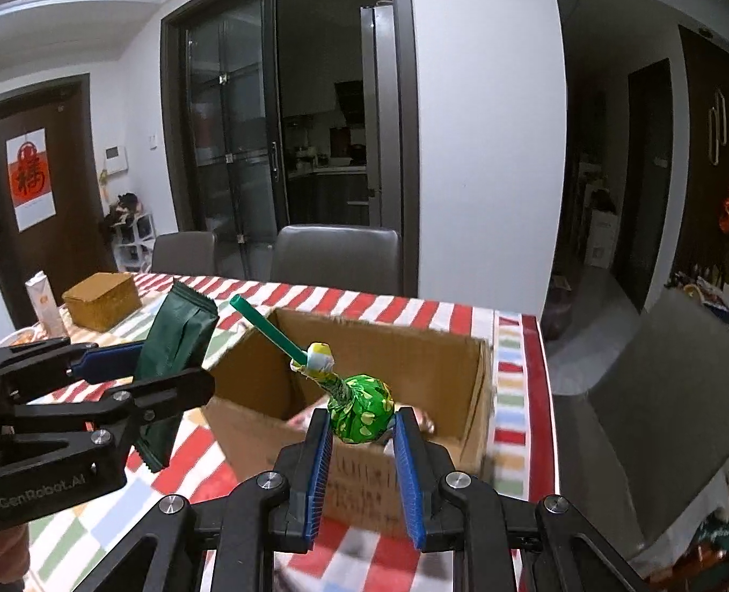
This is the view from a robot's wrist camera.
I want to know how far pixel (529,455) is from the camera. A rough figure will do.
33 centimetres
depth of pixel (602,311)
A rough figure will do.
207 centimetres
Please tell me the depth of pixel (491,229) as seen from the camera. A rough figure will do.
130 centimetres
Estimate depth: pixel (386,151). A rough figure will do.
147 centimetres
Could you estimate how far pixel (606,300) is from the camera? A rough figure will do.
223 centimetres
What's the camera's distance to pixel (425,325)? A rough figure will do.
61 centimetres
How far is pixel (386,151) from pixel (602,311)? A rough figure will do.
197 centimetres
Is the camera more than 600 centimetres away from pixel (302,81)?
No
